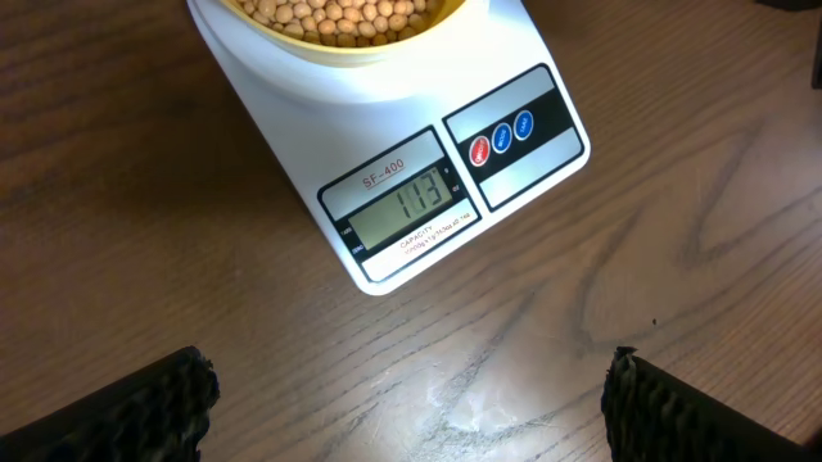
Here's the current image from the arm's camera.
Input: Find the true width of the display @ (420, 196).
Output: 1.8 centimeters.
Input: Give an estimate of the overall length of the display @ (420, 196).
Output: 5.1 centimeters.
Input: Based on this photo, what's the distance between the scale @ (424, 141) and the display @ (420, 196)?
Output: 2.8 centimeters.
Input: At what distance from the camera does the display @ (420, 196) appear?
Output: 21.2 centimeters.
